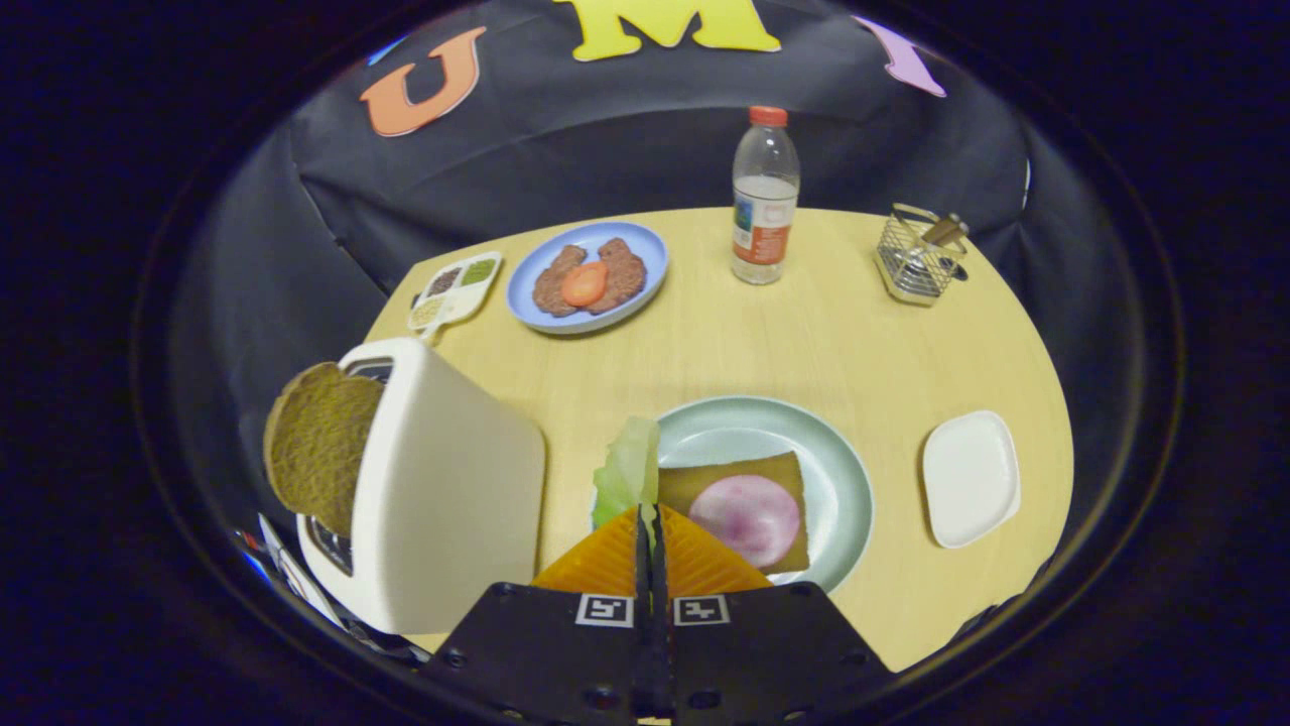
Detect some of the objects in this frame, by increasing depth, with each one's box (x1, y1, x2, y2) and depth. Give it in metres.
- white toaster: [297, 338, 545, 634], 0.136 m
- pink ham slice: [688, 475, 801, 568], 0.192 m
- light green plate: [659, 396, 874, 592], 0.198 m
- clear plastic bottle: [731, 106, 800, 284], 0.221 m
- orange tomato slice: [560, 260, 608, 308], 0.352 m
- brown meat patty: [584, 238, 646, 315], 0.362 m
- brown meat patty: [532, 245, 588, 317], 0.366 m
- blue plate: [507, 222, 668, 335], 0.396 m

